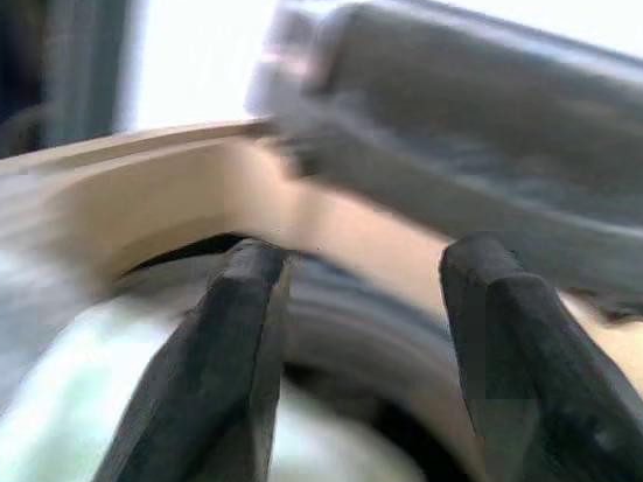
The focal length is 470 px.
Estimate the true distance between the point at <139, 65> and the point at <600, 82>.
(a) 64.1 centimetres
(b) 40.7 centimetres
(a) 64.1 centimetres
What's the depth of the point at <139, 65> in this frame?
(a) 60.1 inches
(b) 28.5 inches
(b) 28.5 inches
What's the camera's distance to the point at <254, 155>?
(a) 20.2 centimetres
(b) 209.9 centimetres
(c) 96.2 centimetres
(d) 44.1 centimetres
(d) 44.1 centimetres
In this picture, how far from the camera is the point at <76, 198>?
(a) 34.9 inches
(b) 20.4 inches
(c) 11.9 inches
(c) 11.9 inches
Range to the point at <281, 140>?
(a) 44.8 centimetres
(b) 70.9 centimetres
(a) 44.8 centimetres
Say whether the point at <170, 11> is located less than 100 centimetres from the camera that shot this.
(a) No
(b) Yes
(b) Yes
